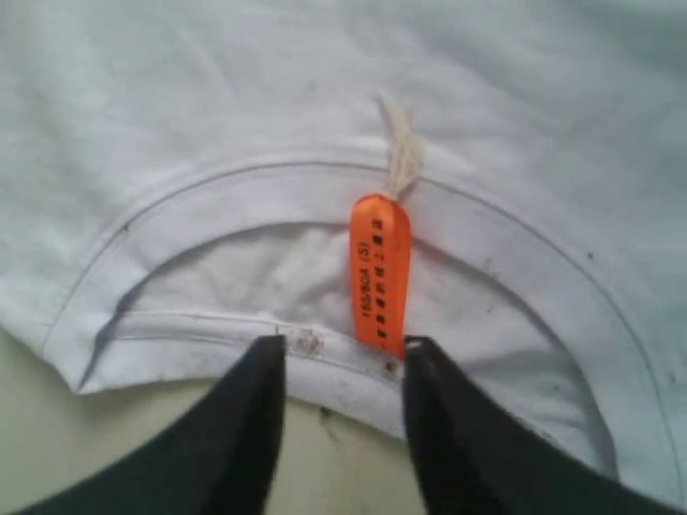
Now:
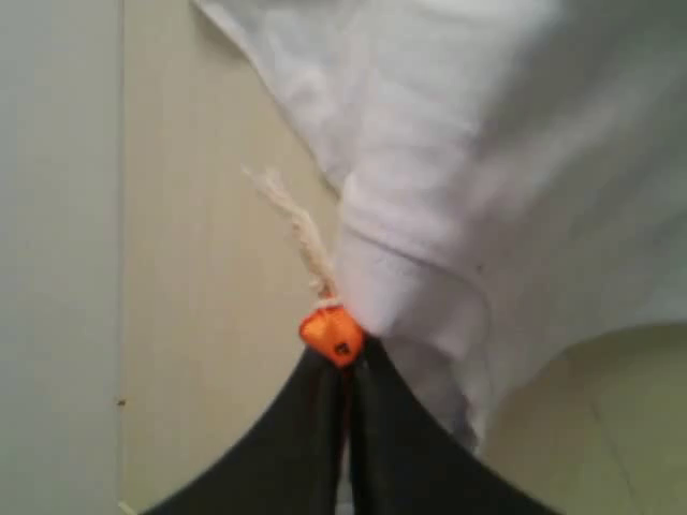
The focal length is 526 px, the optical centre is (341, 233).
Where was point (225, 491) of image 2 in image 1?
on the gripper
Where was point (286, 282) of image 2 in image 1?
out of view
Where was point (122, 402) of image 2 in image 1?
out of view
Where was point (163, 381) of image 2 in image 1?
out of view
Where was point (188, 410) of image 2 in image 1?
out of view
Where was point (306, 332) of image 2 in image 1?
moved
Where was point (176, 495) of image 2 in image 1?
on the gripper
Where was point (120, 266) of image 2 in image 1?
out of view
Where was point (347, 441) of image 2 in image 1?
on the gripper
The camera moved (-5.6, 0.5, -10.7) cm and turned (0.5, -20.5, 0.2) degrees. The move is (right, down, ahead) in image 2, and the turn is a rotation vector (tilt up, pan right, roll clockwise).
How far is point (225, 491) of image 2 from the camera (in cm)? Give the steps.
In image 1: it moves with the camera, so can't triangulate
Depth ≈ 6.2 cm
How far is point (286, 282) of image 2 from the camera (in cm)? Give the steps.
In image 1: out of view, so can't triangulate
Depth ≈ 36.7 cm
